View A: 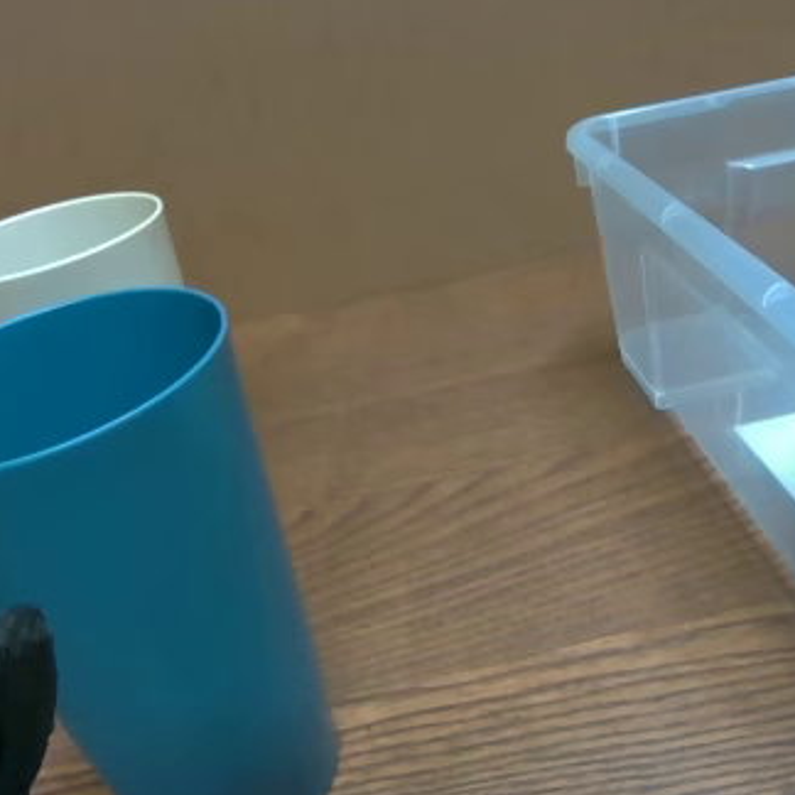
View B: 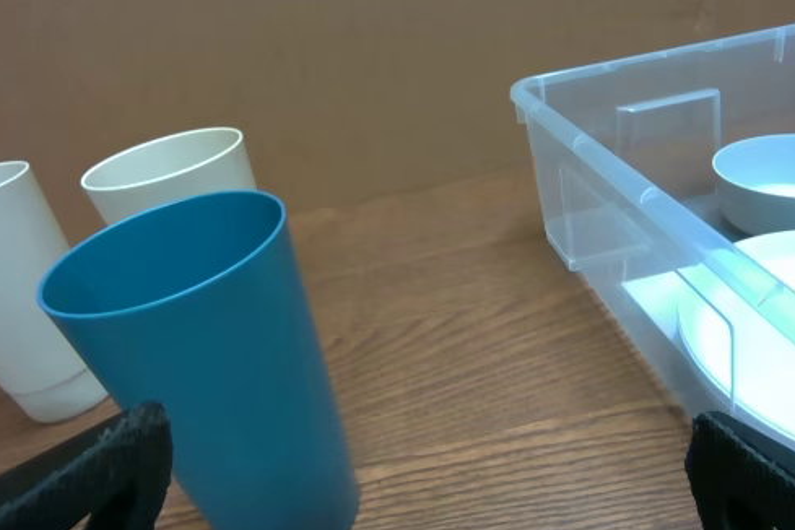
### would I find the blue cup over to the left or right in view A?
left

